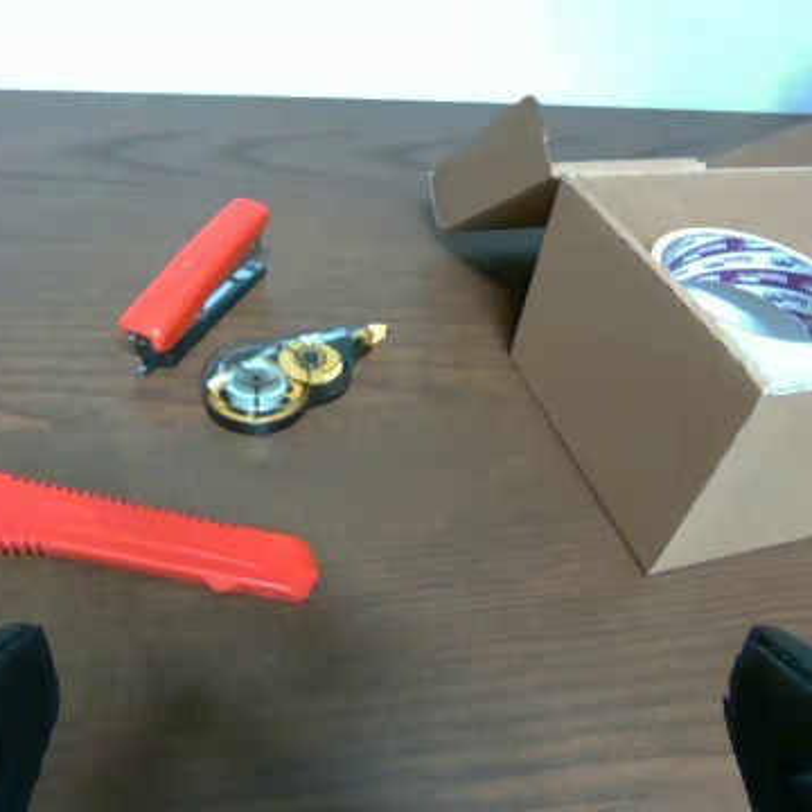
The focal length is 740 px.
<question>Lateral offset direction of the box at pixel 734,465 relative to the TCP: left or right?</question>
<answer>right</answer>
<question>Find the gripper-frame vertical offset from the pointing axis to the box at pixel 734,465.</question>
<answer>down by 51 mm</answer>
